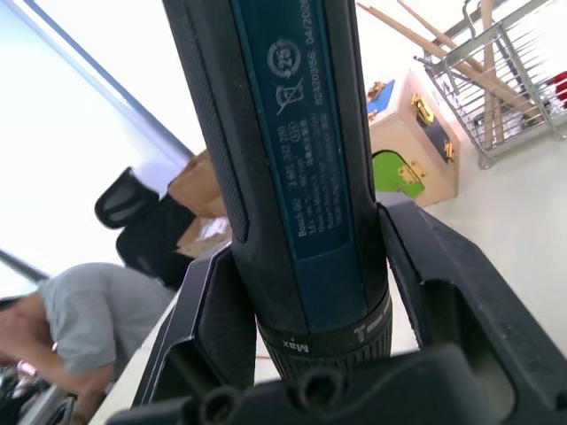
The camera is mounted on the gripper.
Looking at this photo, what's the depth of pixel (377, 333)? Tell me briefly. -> 3.4 inches from the camera.
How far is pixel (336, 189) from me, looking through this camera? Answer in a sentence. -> It's 2.6 inches away.
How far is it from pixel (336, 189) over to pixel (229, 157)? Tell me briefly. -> Straight line: 0.8 inches.
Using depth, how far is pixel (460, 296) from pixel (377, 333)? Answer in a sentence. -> I get 1.4 inches.
